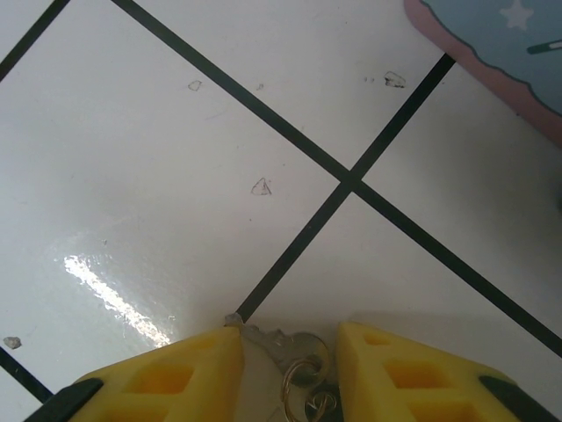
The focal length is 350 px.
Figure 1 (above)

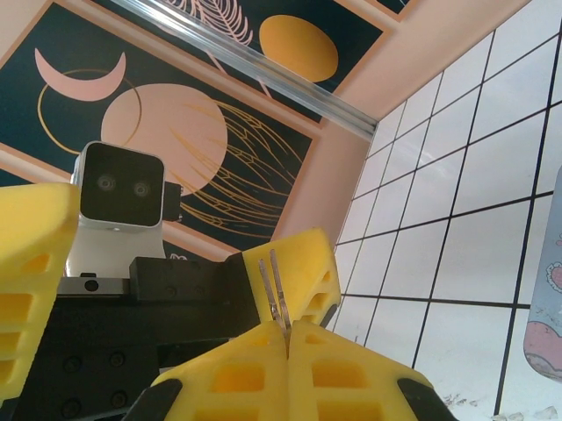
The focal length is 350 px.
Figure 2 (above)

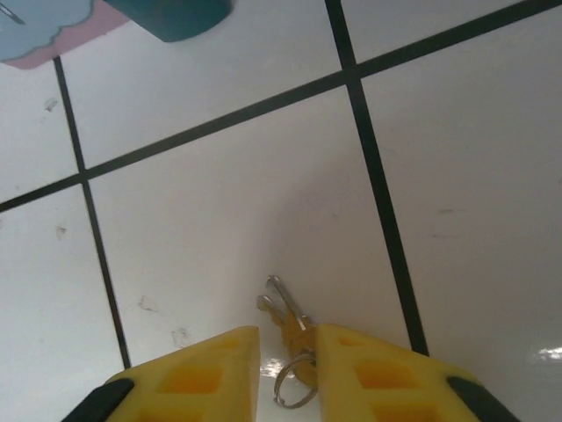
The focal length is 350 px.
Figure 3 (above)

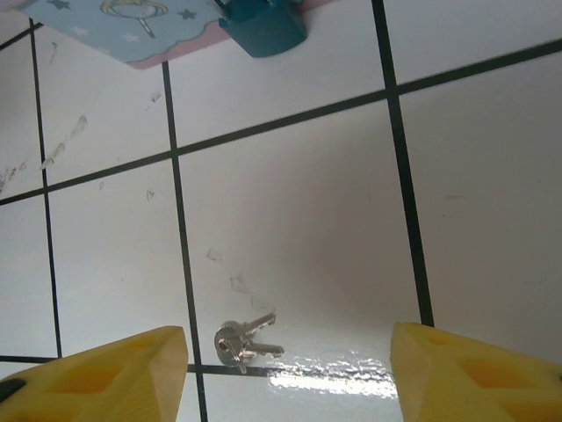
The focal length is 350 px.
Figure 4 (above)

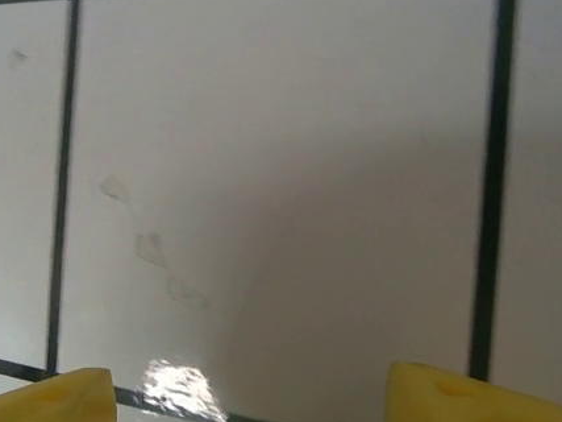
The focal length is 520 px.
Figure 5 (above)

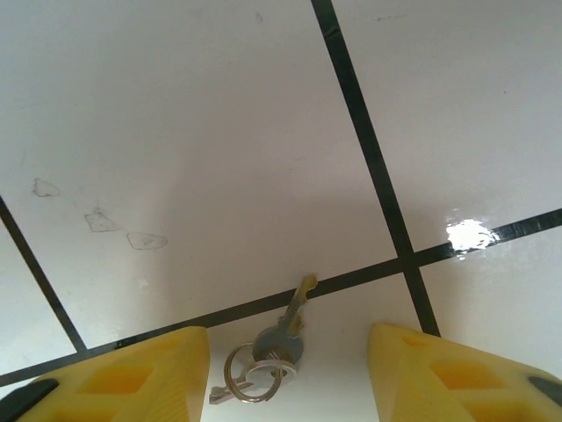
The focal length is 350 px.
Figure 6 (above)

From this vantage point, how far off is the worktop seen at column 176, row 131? 3.3 inches.
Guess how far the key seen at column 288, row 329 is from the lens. 3.7 inches.
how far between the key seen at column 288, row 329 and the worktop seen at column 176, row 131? 2.3 inches.
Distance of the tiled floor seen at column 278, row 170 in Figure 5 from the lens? 4.5 inches.
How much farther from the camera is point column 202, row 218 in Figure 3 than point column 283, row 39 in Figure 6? 1.3 inches.
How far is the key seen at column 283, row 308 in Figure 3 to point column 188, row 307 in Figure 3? 1.3 inches.
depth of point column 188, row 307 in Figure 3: 4.5 inches.
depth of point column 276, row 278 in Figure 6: 3.6 inches.
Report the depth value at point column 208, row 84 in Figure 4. 6.1 inches.
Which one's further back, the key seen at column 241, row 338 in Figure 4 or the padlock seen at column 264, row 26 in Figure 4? The key.
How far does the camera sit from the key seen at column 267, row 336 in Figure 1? 3.7 inches.
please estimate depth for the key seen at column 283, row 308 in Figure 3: 4.0 inches.
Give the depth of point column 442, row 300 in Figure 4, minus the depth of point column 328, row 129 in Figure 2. -27.9 inches.
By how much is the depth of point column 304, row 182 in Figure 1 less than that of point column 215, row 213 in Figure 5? 0.8 inches.
